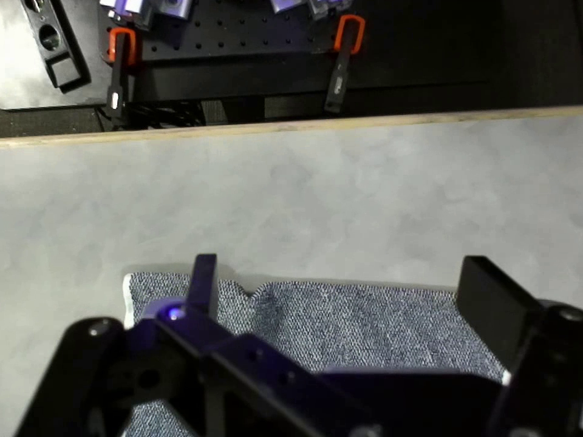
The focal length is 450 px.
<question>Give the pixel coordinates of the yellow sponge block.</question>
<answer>I don't see the yellow sponge block anywhere in the frame.</answer>
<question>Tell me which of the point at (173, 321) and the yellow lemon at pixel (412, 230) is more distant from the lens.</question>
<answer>There isn't a yellow lemon in this view.</answer>
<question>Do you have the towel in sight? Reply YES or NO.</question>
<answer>YES</answer>
